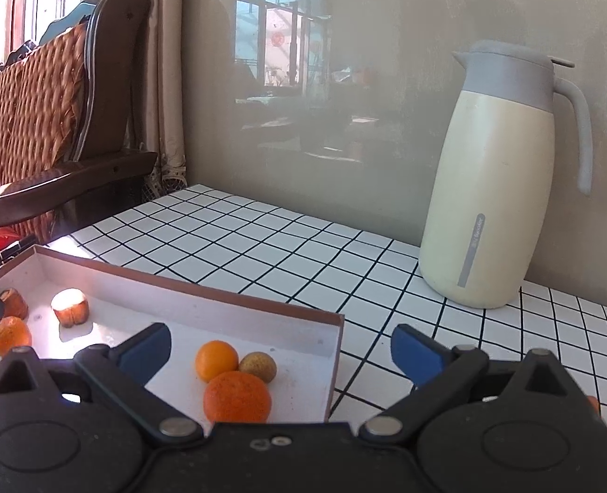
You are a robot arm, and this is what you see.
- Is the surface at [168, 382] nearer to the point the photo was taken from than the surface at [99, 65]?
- yep
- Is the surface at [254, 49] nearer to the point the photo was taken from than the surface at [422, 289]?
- nope
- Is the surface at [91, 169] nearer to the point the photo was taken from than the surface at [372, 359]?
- nope
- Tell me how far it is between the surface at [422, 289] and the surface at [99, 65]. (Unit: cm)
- approximately 62 cm
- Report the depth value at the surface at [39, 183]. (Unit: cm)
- approximately 41 cm
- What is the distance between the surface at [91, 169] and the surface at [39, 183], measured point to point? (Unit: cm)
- approximately 10 cm
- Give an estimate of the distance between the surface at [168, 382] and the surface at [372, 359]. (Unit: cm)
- approximately 16 cm
